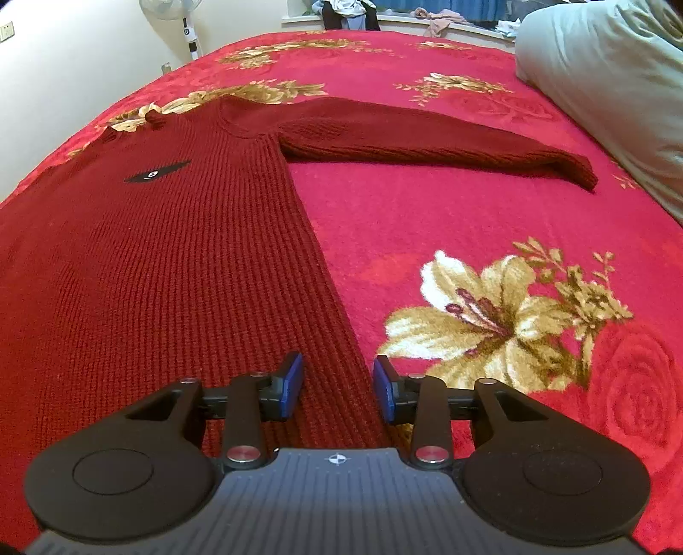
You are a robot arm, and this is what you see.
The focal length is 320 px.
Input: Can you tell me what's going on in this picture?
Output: A black gripper with blue fingertips is over a bed, where a dark red knit top is spread out on a bright floral cover, with a pale pillow or cushion to the right and a fan in the background.
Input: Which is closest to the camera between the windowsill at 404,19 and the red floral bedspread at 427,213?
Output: the red floral bedspread
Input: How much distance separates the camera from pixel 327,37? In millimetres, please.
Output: roughly 942 mm
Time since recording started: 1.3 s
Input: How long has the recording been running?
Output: 1.3 s
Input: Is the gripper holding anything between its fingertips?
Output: No, it's empty.
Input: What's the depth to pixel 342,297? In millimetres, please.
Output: roughly 205 mm
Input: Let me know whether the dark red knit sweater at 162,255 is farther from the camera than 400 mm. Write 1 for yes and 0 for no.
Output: 0
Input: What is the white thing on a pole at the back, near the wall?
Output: It looks like a standing electric fan.
